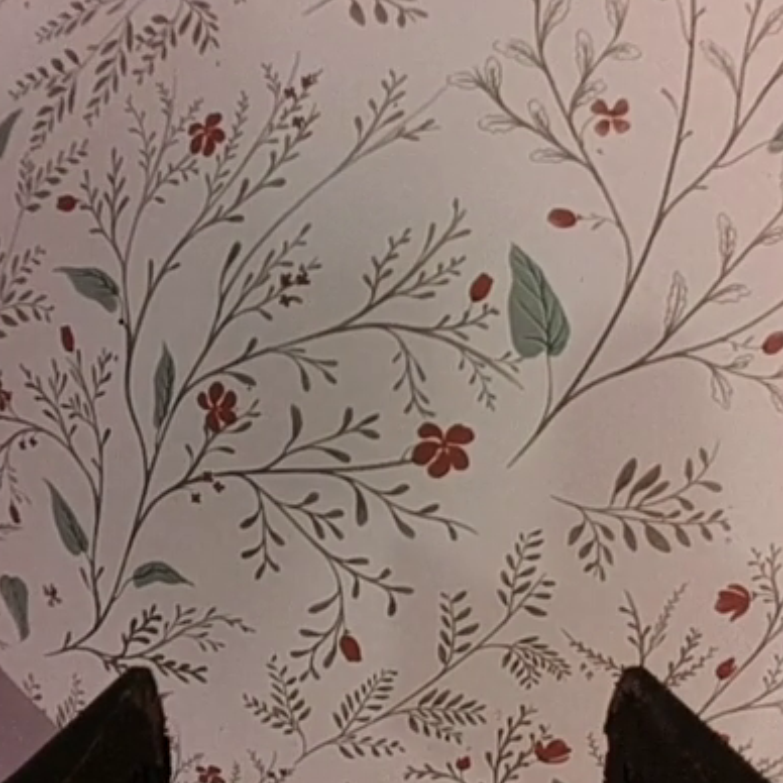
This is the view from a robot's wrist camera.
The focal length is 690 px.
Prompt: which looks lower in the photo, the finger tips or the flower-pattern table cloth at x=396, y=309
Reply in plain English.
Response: The finger tips are lower in the photo.

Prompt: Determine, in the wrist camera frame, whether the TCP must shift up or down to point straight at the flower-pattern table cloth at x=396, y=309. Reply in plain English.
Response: In the gripper's camera frame, the direction toward the flower-pattern table cloth is up.

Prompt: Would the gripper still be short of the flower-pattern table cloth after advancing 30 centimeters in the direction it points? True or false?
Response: False

